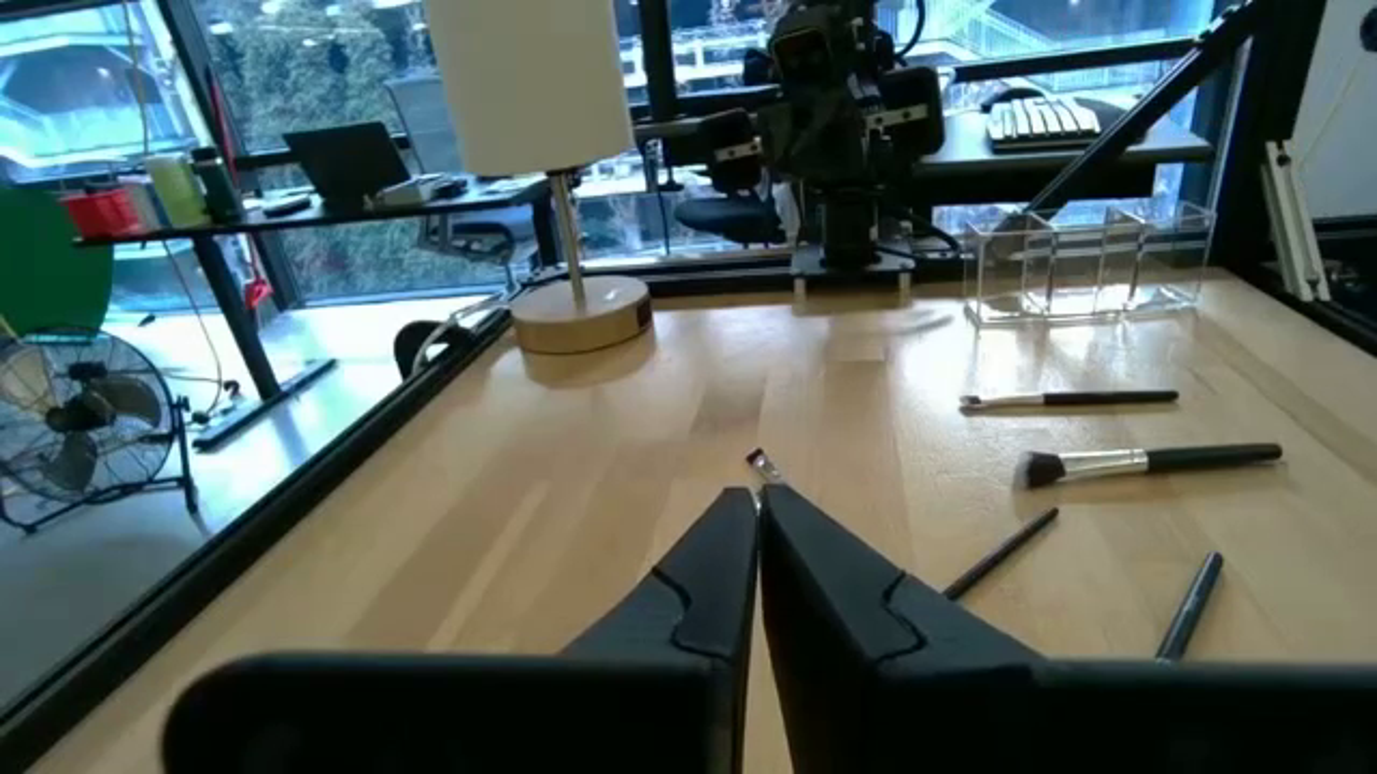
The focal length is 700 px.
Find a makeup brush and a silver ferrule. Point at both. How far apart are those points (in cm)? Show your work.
Makeup brush: pixel (1044, 469), depth ≈ 39.0 cm
Silver ferrule: pixel (1087, 463), depth ≈ 39.6 cm
Difference across the image ≈ 2.8 cm
Depth difference = 39.6 − 39.0 = 0.6 cm
Straight-line distance = √(difference across the image² + depth difference²) = √(2.8² + 0.6²) = 2.9 cm
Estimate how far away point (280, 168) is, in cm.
321.2
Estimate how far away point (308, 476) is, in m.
0.482
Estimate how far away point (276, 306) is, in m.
3.881
